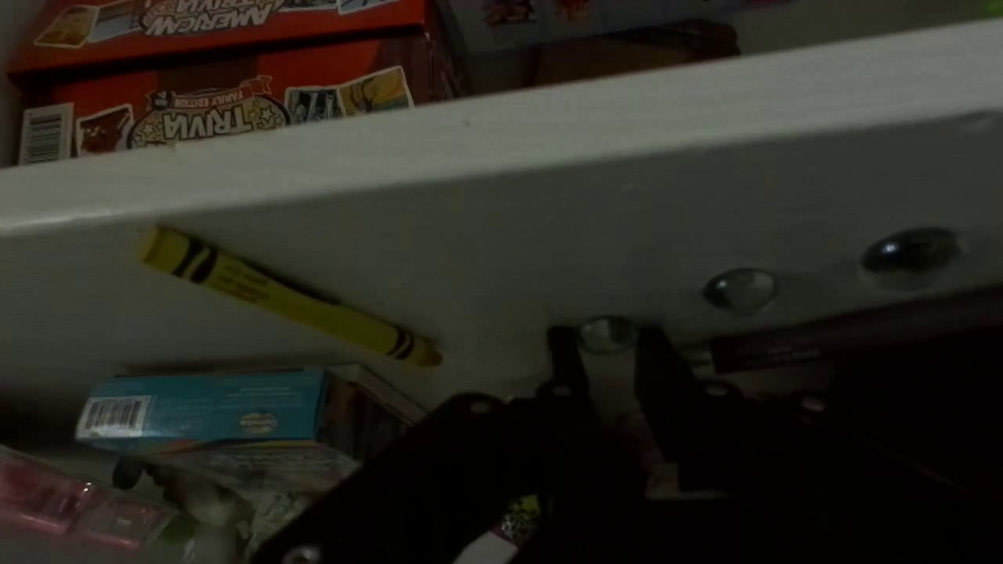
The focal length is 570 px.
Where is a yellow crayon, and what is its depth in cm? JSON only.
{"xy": [179, 255], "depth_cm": 12.5}
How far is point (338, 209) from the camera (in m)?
0.12
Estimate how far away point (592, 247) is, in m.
0.13
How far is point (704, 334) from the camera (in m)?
0.17
